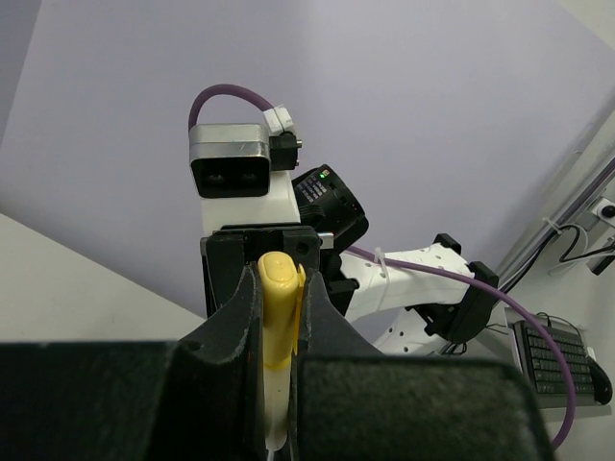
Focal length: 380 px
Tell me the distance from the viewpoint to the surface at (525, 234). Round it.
I'd say 74 cm.
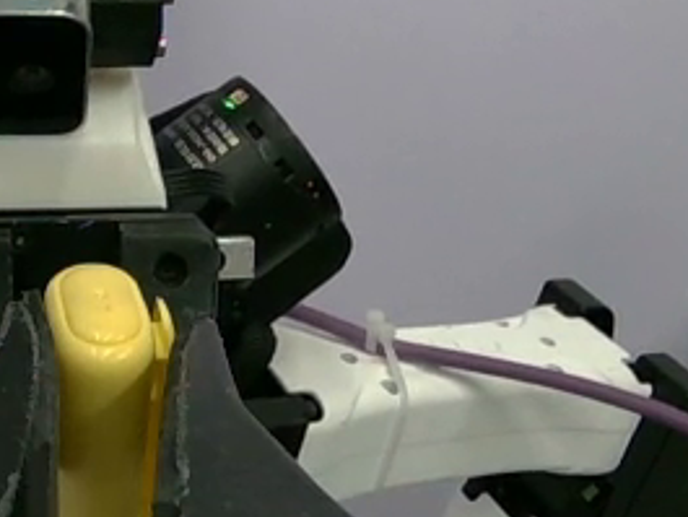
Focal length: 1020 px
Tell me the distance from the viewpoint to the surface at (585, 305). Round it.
I'd say 49 cm.
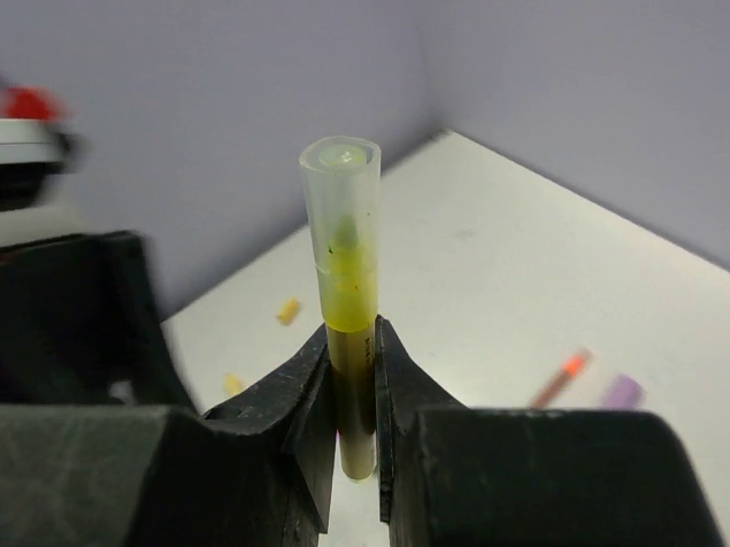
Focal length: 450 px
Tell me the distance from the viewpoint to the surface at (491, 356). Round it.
I'd say 57 cm.
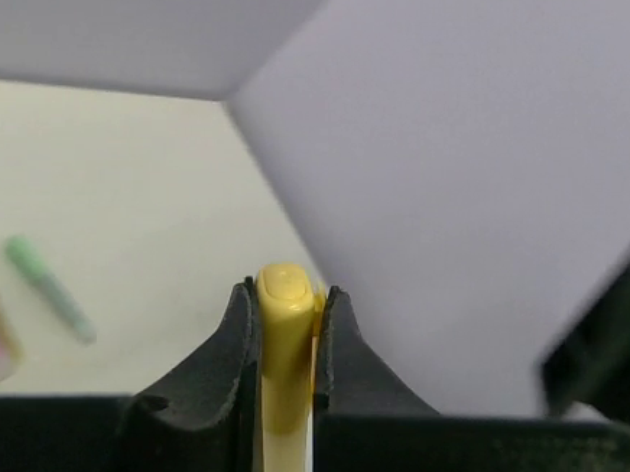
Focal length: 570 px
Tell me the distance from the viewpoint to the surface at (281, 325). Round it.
I'd say 14 cm.
